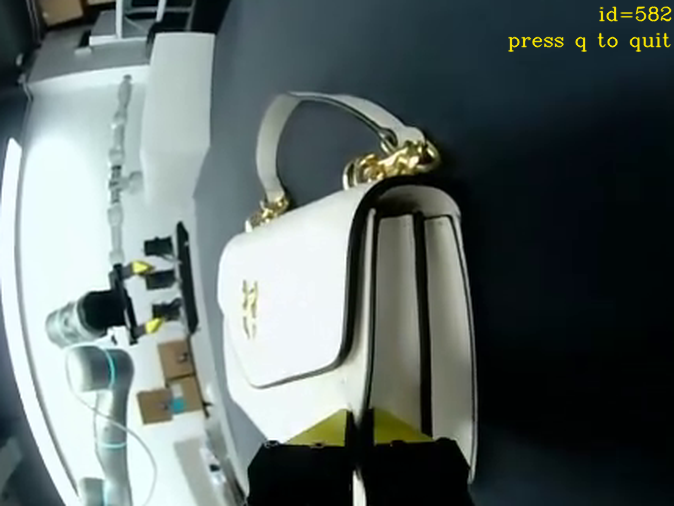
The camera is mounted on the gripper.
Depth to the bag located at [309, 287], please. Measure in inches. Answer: Looks like 4.7 in.
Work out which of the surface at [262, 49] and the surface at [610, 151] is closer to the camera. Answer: The nearer one is the surface at [610, 151].
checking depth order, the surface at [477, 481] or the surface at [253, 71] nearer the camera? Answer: The surface at [477, 481], it seems.
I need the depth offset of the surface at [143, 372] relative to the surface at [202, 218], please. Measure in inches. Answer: by 62.1 in
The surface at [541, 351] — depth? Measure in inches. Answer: About 3.5 in.
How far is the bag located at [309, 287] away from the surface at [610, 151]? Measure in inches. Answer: Roughly 4.3 in in a straight line.
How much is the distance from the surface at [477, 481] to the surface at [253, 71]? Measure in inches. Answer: About 16.7 in.
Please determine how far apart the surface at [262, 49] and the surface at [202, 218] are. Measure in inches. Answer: Somewhere around 18.5 in.
